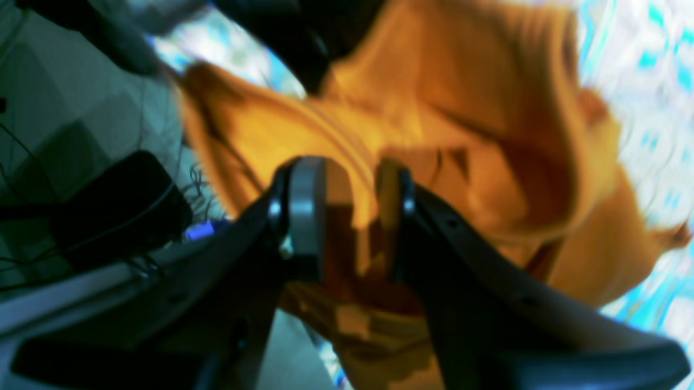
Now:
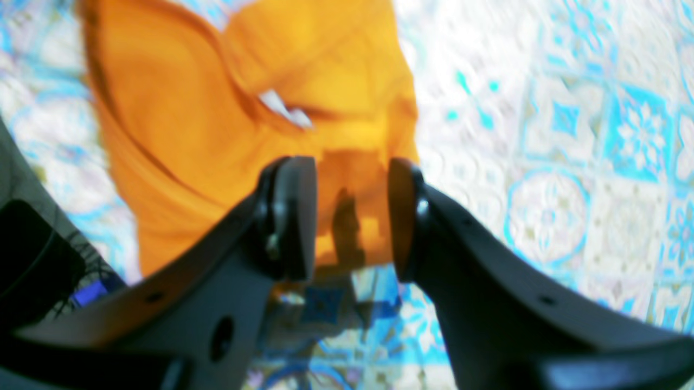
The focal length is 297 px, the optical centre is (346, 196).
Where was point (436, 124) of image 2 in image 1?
[616, 82]
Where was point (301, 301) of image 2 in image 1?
hidden
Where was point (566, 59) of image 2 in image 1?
out of view
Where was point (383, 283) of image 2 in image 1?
hidden
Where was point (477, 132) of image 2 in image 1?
[673, 99]
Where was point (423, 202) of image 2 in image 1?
on the gripper
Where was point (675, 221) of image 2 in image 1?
out of view
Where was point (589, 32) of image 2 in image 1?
out of view
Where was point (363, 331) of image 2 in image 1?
hidden
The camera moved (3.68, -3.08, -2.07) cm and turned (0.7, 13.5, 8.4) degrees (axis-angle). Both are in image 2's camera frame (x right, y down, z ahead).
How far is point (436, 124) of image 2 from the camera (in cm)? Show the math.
Match in image 1: (616, 82)
Lens distortion: small
With the camera's turn undone = (616, 82) rotated by (-0.7, -13.5, -8.4) degrees = (493, 75)
Parallax in x = 493 − 436 = 57 px
Pixels from centre = 493 − 346 = 147 px
Depth = (focal length × move right − pixels from centre × move ahead) / parallax = (297 × 3.68 − 147 × (-2.07)) / 57 = (1092.96 − (-304.29)) / 57 = 1397.25 / 57 = 24.5 cm
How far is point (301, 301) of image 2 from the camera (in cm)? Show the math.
Match in image 1: hidden, so can't triangulate
Estimated depth ≈ 21.8 cm
